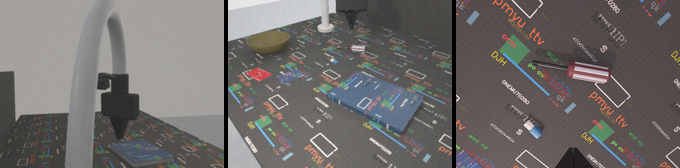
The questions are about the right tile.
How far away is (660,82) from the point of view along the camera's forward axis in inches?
11.07

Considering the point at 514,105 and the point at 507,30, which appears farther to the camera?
the point at 514,105

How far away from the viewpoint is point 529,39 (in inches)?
10.28

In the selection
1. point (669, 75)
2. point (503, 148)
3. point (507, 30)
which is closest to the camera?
point (507, 30)

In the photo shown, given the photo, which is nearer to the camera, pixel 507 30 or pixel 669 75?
pixel 507 30

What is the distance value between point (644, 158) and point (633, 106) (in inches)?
4.60

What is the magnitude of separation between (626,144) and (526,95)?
0.21m

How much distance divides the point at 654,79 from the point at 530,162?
27.4 cm

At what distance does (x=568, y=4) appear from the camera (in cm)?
25.1

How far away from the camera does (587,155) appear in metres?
0.31

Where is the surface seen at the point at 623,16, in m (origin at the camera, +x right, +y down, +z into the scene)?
(0.087, -0.104, 0.256)

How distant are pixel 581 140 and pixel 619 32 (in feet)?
0.66

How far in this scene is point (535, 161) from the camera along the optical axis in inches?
12.26

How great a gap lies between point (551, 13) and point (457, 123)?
0.25 meters

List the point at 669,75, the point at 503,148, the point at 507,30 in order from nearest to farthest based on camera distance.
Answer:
the point at 507,30 < the point at 669,75 < the point at 503,148

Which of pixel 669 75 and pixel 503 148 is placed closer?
pixel 669 75

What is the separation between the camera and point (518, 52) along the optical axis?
26.5cm

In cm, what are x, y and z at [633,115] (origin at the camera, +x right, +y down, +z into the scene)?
(12.0, 5.8, 29.4)

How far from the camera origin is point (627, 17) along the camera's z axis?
25.7 cm

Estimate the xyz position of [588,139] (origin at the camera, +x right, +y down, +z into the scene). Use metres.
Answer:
(0.039, 0.104, 0.303)

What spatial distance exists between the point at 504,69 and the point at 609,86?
178 mm

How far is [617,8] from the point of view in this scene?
0.25 m

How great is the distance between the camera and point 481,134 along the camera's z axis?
11.65 inches
